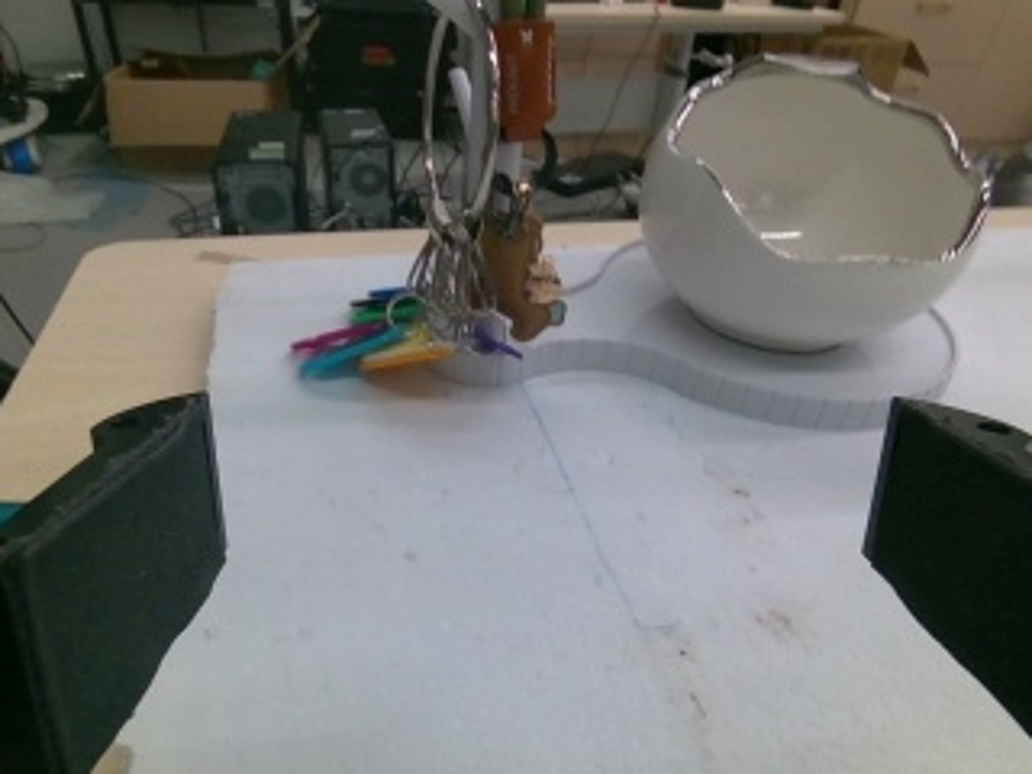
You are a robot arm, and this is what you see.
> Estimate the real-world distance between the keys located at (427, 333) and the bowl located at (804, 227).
7.8 inches
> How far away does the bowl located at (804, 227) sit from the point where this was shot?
13.6 inches
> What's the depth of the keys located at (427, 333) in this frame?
11.4 inches
